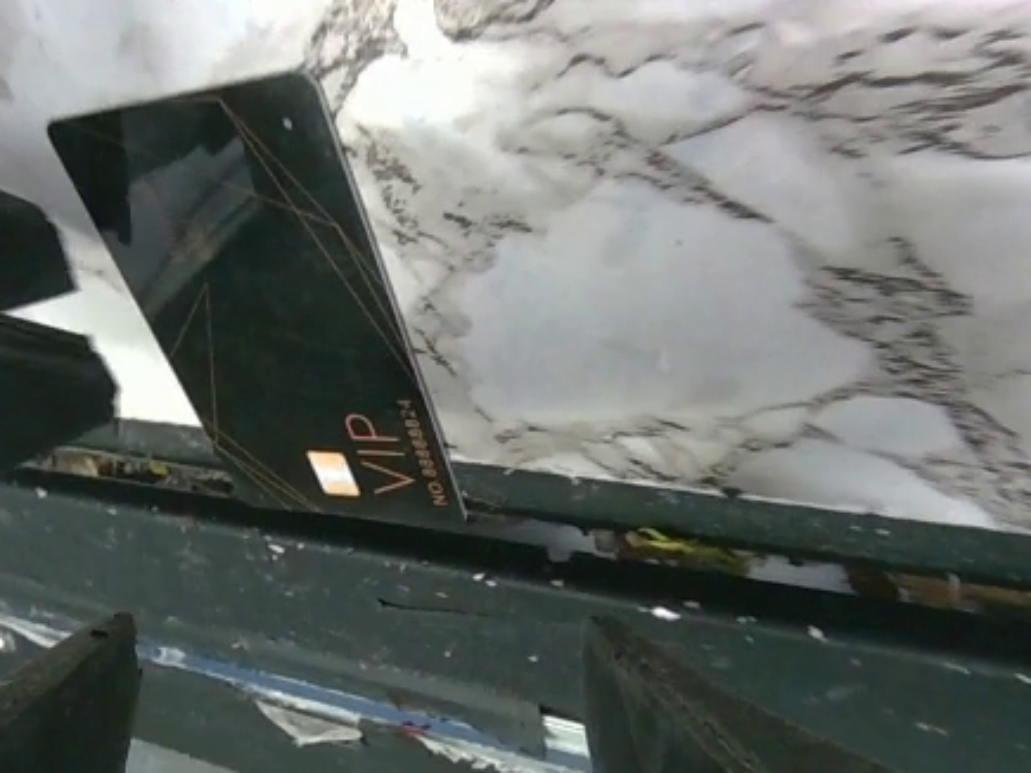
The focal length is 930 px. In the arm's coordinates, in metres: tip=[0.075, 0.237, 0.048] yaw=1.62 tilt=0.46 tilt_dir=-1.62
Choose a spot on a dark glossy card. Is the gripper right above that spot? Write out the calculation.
Dark glossy card: at (221, 197)
Spot straight below the gripper: (450, 484)
Offset right in the image ≈ -0.040 m
Offset up in the image ≈ 0.050 m
Image right, in the arm's axes = (cos(yaw), sin(yaw)) = (cos(1.62), sin(1.62)) = (-0.049, 0.999)
Image up, in the arm's axes = (-sin(yaw), cos(yaw)) = (-0.999, -0.049)
Move = offset right × image right + offset up × image up = -0.040 × (-0.049, 0.999) + 0.050 × (-0.999, -0.049) = (-0.048, -0.042) m
Goal = tip + move = (0.075, 0.237) + (-0.048, -0.042) = (0.027, 0.195) m
Length of the move = √((-0.048)² + (-0.042)²) = 0.064 m
Lined up (within 0.02 m)? 0.064 ≥ 0.02, so no
